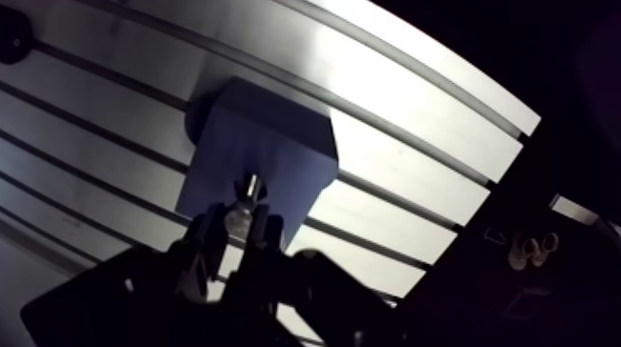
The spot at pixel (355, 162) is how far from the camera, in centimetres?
About 27.7 centimetres.
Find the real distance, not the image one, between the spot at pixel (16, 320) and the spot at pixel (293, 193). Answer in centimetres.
About 49.0 centimetres.
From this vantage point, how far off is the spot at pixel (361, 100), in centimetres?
About 25.4 centimetres.
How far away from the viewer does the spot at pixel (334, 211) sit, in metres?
About 0.297 metres.
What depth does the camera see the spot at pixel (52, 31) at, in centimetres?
About 21.9 centimetres.
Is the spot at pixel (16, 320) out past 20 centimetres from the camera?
Yep.
